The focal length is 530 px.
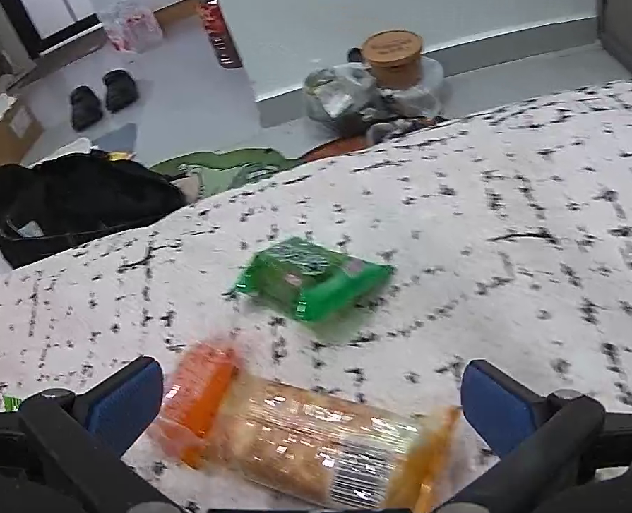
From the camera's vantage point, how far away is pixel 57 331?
311 millimetres

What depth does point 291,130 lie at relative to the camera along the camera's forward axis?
126.9 centimetres

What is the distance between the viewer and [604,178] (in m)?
0.235

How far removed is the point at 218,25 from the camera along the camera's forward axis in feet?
4.923

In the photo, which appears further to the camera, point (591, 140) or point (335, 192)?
point (335, 192)

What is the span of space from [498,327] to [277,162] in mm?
1030

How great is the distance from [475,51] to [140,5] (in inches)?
60.21

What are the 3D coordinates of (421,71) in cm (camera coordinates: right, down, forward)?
(23.8, -41.2, 111.7)

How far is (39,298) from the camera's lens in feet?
1.086

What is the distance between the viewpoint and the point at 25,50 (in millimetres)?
2635

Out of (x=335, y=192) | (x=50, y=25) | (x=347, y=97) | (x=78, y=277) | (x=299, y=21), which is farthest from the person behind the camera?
(x=50, y=25)

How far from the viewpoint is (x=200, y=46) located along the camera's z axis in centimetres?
186.0

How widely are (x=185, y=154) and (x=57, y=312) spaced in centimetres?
107.9

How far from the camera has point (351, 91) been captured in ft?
3.551

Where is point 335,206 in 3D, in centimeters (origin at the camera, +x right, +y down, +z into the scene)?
(1.1, -2.8, 29.7)

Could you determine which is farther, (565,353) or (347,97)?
(347,97)

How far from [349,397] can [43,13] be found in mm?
3209

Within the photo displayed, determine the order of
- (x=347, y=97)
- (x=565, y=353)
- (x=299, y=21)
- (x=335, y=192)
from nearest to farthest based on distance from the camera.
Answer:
(x=565, y=353)
(x=335, y=192)
(x=347, y=97)
(x=299, y=21)

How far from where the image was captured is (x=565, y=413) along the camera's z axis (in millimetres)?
83

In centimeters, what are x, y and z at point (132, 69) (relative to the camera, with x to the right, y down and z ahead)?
(-73.6, -74.6, 193.6)

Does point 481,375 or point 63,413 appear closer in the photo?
point 63,413

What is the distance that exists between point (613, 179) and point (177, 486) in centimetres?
25.3

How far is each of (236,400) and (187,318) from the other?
9.1 centimetres
